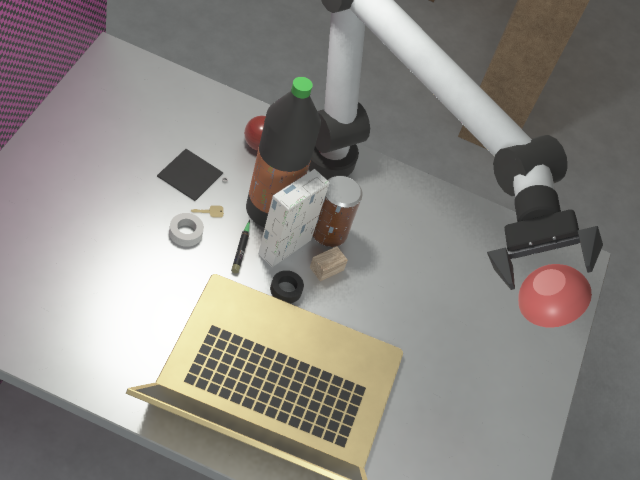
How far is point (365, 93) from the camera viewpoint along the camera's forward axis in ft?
9.987

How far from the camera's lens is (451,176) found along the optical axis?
2.912m

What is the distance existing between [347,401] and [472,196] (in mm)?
522

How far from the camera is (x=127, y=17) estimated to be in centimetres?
303.5

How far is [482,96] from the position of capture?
154.5 centimetres

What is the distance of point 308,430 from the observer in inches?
59.85

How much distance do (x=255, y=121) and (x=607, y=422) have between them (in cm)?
128.6

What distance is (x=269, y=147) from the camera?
1598 mm

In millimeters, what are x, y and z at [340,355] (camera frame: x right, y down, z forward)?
(33, 185, 1610)

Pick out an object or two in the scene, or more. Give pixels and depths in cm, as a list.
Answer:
- bowl [554, 295]: 135.6 cm

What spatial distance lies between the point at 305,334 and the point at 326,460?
269mm

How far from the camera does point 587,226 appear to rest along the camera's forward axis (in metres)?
2.902

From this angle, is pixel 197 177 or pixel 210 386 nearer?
pixel 210 386

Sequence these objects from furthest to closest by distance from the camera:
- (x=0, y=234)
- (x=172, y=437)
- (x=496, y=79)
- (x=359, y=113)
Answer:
(x=496, y=79) > (x=359, y=113) > (x=0, y=234) > (x=172, y=437)

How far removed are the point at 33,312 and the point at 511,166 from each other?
2.515ft

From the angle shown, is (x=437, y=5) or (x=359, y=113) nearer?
(x=359, y=113)

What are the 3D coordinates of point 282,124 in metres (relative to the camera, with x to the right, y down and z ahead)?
(-0.058, -0.178, 1.557)

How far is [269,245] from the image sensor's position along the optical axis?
5.474 feet
